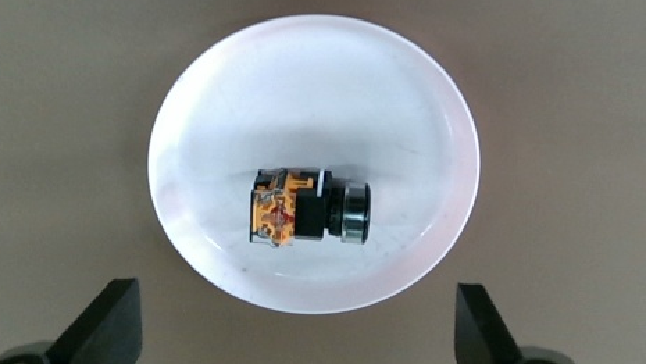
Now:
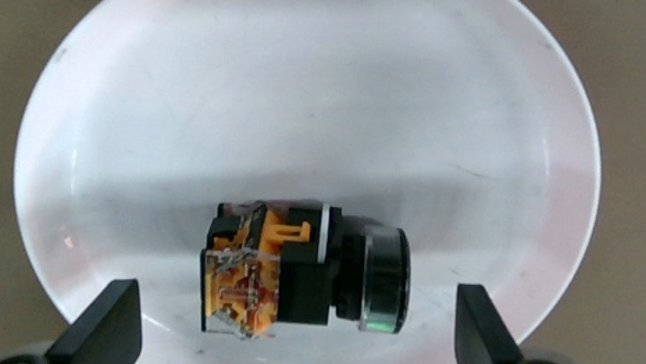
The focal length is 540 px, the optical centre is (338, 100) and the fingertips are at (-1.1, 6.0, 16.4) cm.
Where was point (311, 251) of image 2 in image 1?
[313, 191]
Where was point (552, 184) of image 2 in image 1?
[456, 156]
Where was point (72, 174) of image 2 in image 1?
[176, 150]
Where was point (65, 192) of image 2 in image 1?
[171, 161]
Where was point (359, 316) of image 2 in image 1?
[341, 232]
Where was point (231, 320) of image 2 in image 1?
[267, 235]
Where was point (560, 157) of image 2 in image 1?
[459, 139]
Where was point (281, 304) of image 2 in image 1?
[296, 224]
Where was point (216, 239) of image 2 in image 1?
[258, 186]
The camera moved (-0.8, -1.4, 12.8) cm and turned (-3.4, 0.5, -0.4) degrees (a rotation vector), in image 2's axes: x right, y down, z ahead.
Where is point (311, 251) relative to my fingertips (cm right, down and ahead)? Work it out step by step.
Same point in image 1: (313, 191)
Lens distortion: small
Without the rotation = (313, 191) rotated by (3.4, -0.5, 0.4) degrees = (308, 158)
Parallax in y = 158 - 251 = -93 px
Pixels from centre = 158 - 100 = 58 px
Depth = (focal length * move down - pixels from centre * move ahead) / parallax = (540 * (-1.4) - 58 * 12.8) / (-93) = (-756 - 742.4) / (-93) = -1498.4 / (-93) = 16.1 cm
Right of the camera = (x - centre x) * depth / focal length = (311 - 338) * 16.1 / 540 = -0.8 cm
Down from the camera = (y - centre y) * depth / focal length = (251 - 100) * 16.1 / 540 = 4.5 cm
Offset = (right, down, depth) - fingertips = (-0.8, 4.5, 16.1) - (-1.1, 6.0, 16.4) = (0.3, -1.5, -0.3) cm
Is that point where the fingertips would close? maybe
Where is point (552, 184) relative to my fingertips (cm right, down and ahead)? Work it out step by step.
Same point in image 1: (456, 156)
Lens distortion: small
Without the rotation = (456, 156) rotated by (3.4, -0.5, 0.4) degrees = (450, 124)
Parallax in x = 450 - 552 = -102 px
Pixels from centre = 450 - 338 = 112 px
Depth = (focal length * move right - pixels from centre * move ahead) / parallax = (540 * (-0.8) - 112 * 12.8) / (-102) = (-432 - 1433.6) / (-102) = -1865.6 / (-102) = 18.3 cm
Right of the camera = (x - centre x) * depth / focal length = (552 - 338) * 18.3 / 540 = 7.3 cm
Down from the camera = (y - centre y) * depth / focal length = (184 - 100) * 18.3 / 540 = 2.8 cm
Offset = (right, down, depth) - fingertips = (7.3, 2.8, 18.3) - (-1.1, 6.0, 16.4) = (8.4, -3.2, 1.9) cm
Is that point where the fingertips would close? no
